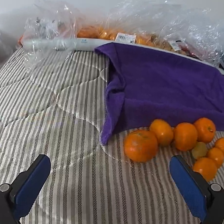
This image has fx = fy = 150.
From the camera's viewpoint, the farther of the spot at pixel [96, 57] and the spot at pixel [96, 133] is the spot at pixel [96, 57].
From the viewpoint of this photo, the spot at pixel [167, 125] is 7.6 inches away.
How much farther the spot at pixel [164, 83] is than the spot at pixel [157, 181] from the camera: 5.2 inches.
